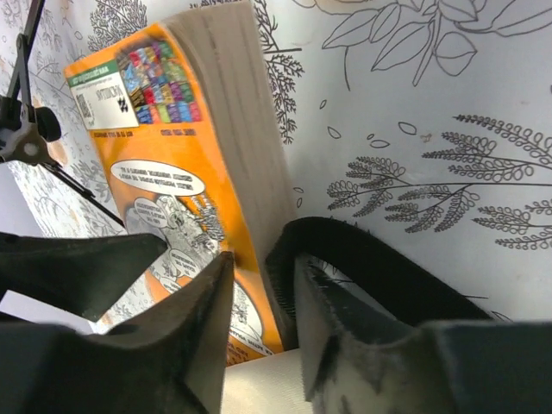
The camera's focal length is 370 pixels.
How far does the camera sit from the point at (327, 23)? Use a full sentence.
The point at (327, 23) is at a depth of 10.7 cm.
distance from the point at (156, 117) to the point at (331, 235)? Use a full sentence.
Measured point to point, the point at (156, 117) and the point at (331, 235) are 8.0 cm apart.
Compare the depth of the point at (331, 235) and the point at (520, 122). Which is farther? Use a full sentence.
Of the point at (331, 235) and the point at (520, 122), the one farther from the camera is the point at (331, 235).
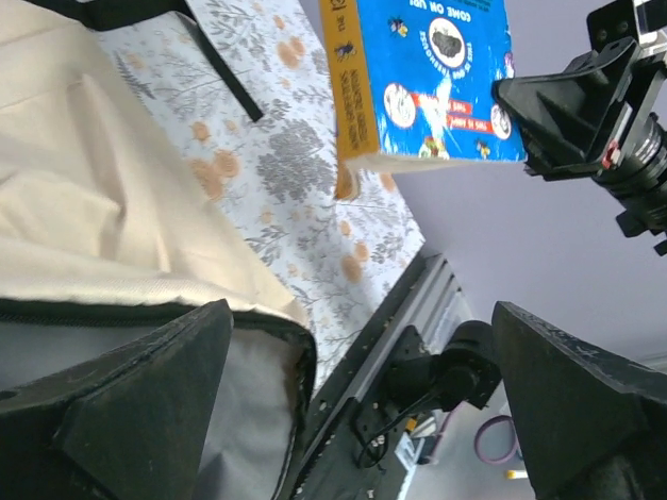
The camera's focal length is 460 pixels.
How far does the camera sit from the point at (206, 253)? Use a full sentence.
The point at (206, 253) is at a depth of 32.3 cm.
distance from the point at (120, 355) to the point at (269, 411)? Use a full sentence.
Measured point to point, the point at (120, 355) and the point at (269, 411) are 20.2 cm apart.
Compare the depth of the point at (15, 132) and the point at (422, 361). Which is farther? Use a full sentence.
Of the point at (15, 132) and the point at (422, 361), the one farther from the camera is the point at (422, 361).
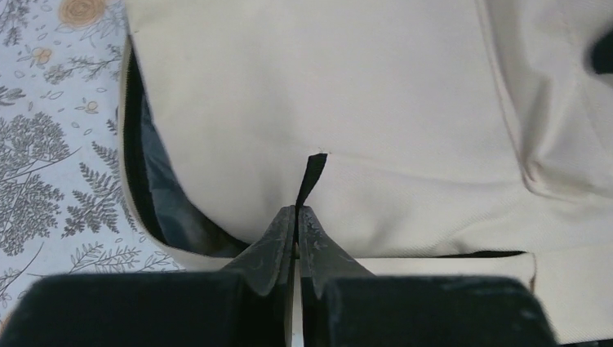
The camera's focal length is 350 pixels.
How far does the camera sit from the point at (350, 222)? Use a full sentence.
The point at (350, 222) is at a depth of 15.7 cm.
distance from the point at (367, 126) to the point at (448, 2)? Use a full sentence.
Measured point to point, the point at (367, 126) and the point at (448, 2) are 7.7 cm apart.
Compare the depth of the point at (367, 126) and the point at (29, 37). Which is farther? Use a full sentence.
Of the point at (367, 126) and the point at (29, 37), the one farther from the camera is the point at (29, 37).
